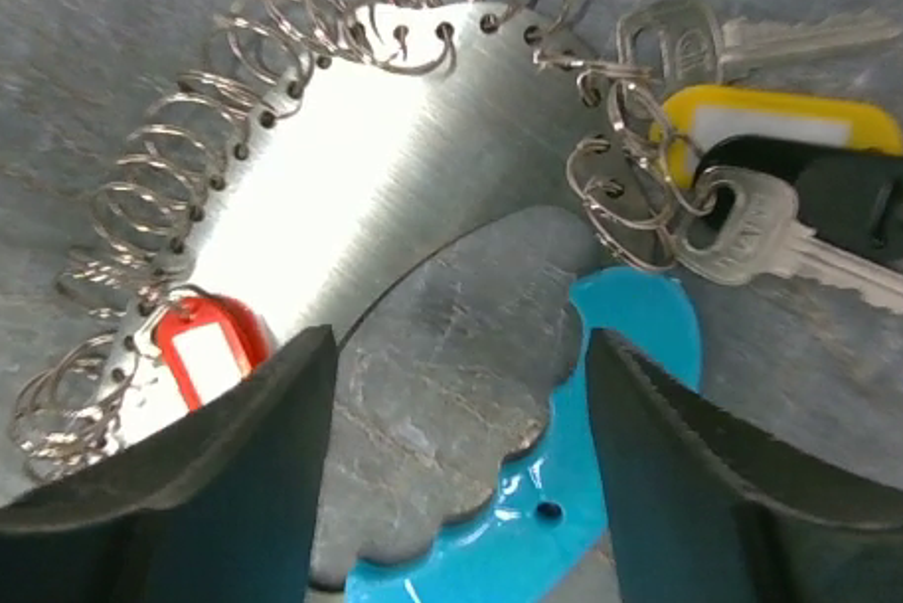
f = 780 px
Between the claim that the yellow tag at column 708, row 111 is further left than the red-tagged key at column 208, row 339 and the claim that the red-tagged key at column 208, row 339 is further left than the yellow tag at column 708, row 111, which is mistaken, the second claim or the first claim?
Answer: the first claim
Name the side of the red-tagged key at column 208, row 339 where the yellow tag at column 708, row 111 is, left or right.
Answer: right
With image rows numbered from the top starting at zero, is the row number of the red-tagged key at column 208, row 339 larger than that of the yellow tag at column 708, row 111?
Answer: yes
